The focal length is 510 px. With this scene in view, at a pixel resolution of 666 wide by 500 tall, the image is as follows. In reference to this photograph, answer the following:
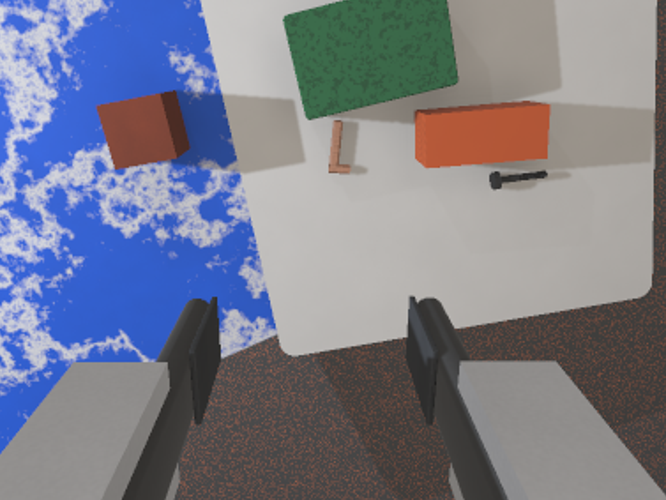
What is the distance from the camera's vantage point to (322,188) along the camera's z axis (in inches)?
16.57

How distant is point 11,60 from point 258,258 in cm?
24.6

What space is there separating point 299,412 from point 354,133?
108.8 cm

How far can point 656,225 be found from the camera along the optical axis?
1231 mm

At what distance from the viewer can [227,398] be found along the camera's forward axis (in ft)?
4.37

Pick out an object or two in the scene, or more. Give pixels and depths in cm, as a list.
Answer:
- bolt (506, 179): 41.7 cm
- sponge (373, 48): 35.1 cm
- block (481, 133): 37.3 cm
- hex key (336, 151): 40.4 cm
- cube (143, 129): 35.4 cm

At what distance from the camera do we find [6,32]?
0.37m

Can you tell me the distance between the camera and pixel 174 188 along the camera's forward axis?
0.42 meters

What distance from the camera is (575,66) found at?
39.9cm

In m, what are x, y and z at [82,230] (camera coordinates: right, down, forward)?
(-0.212, -0.016, 0.424)

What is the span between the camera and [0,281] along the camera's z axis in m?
0.43

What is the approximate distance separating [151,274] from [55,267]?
82 millimetres

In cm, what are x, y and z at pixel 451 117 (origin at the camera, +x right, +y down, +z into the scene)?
(8.4, -9.5, 36.8)

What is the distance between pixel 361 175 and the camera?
41.9 centimetres
